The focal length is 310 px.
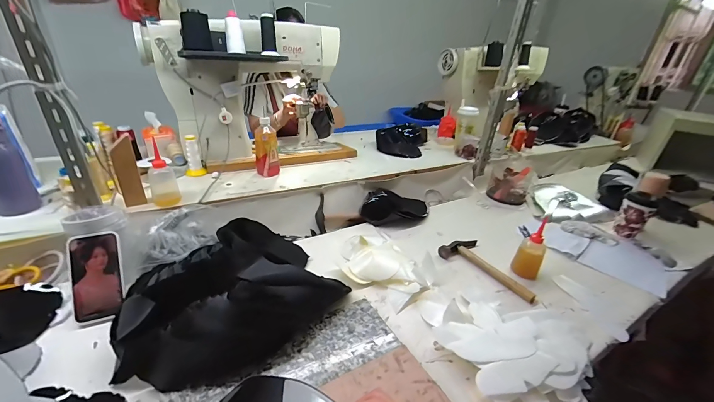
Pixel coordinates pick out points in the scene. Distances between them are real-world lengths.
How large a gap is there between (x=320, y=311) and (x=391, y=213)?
439 mm

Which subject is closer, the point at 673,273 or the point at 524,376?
the point at 524,376

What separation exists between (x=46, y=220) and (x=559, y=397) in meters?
1.156

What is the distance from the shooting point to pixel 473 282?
77.3cm

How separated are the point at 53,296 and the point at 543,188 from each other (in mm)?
1488

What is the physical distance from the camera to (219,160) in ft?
3.359

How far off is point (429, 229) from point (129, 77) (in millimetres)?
2287

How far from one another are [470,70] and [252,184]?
1.091 metres

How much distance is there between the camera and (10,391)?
0.409 metres

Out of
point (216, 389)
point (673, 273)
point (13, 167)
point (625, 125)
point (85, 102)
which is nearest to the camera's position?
point (216, 389)

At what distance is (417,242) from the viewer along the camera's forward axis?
3.043 feet

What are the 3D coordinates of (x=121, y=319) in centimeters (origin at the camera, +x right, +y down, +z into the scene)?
(-38.5, 19.4, 50.6)

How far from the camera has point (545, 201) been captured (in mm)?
1158

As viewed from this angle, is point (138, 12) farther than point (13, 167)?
Yes

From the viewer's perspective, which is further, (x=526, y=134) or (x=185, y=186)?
(x=526, y=134)

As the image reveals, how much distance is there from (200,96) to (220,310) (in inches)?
28.60

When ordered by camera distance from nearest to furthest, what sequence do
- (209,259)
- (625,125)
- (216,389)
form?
(216,389), (209,259), (625,125)

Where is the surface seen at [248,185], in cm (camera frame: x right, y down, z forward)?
(-32.8, -4.7, 93.6)

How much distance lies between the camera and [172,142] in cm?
108.4

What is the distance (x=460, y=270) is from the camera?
31.91 inches

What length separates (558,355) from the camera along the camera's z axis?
0.572 meters

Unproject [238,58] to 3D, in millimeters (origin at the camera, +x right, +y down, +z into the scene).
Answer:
(-353, -425, 923)

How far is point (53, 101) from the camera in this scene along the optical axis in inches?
22.35
